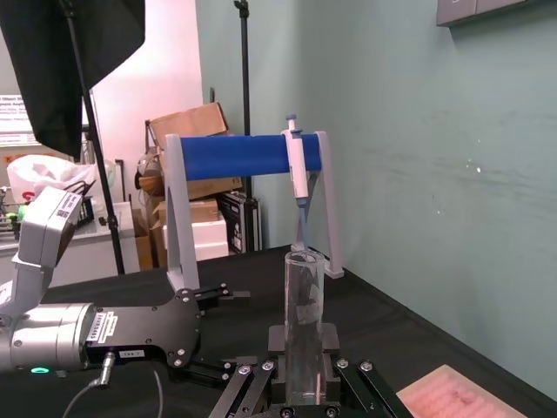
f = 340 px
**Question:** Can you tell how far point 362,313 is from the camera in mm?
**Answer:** Roughly 550 mm.

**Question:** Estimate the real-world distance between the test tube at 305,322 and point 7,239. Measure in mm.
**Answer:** Roughly 1227 mm.

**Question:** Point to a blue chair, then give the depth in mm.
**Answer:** No blue chair in this image.

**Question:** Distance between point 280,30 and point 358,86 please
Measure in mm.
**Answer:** Roughly 553 mm.

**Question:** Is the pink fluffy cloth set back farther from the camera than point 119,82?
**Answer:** No pink fluffy cloth in view.

